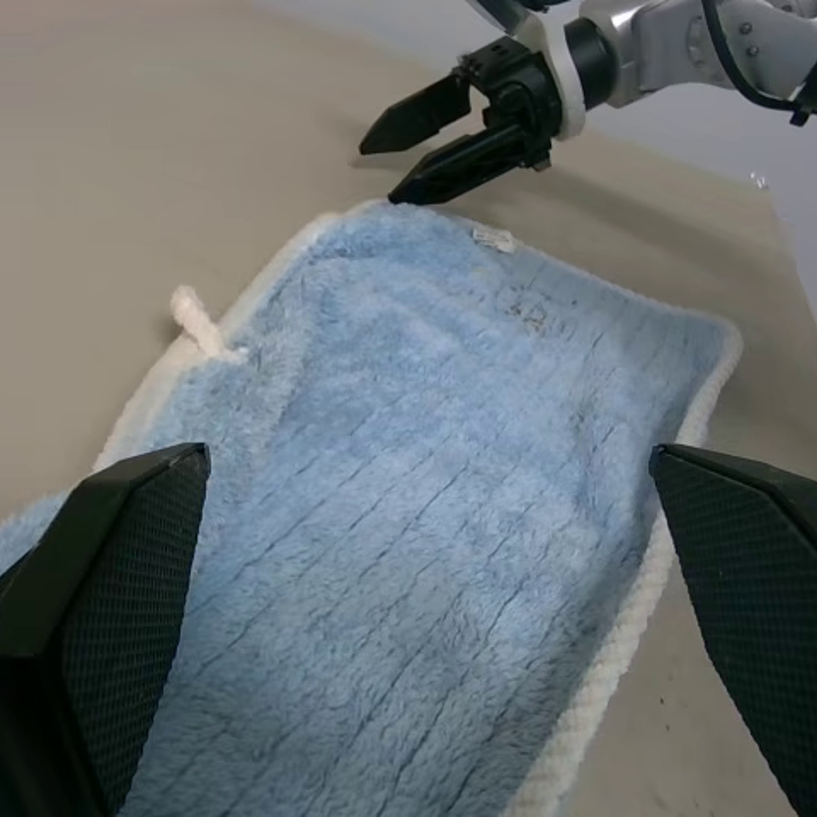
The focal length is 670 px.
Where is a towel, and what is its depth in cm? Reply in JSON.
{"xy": [431, 407], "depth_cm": 18.4}
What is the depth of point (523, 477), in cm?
17.5
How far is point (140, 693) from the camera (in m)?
0.074
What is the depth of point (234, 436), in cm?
15.8
